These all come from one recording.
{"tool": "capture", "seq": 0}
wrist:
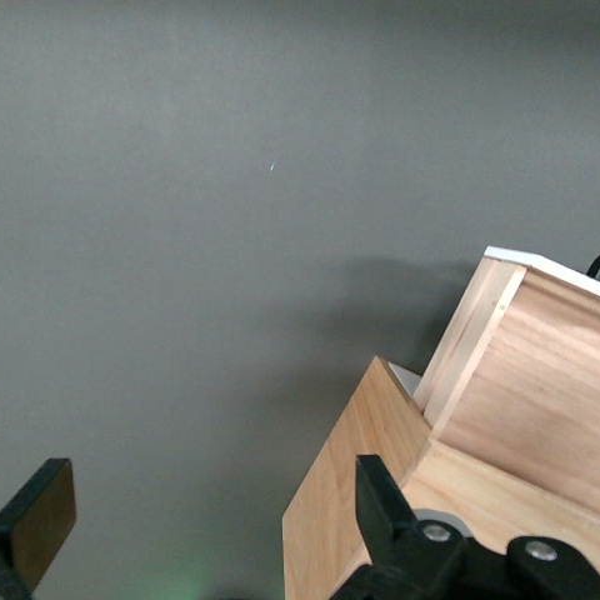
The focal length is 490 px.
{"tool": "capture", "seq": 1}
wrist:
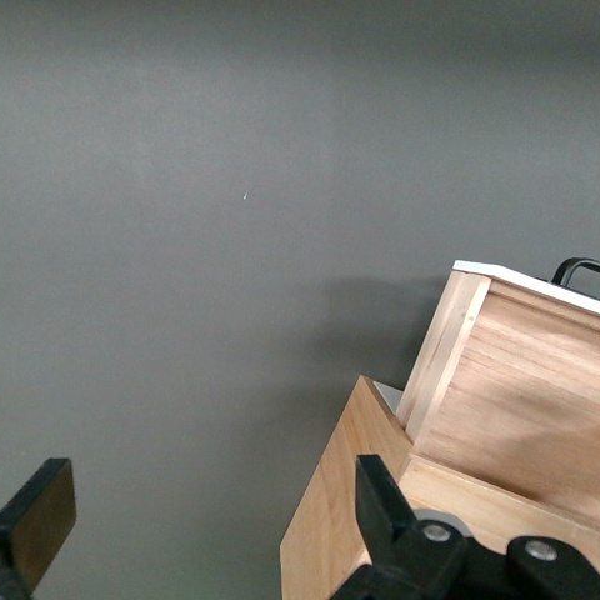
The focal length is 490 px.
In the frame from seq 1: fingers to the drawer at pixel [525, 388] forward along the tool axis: 11.9 inches
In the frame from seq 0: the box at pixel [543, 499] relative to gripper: Right by 9.7 inches; down by 4.4 inches; forward by 8.4 inches
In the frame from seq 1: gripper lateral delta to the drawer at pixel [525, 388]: Right by 11.0 inches
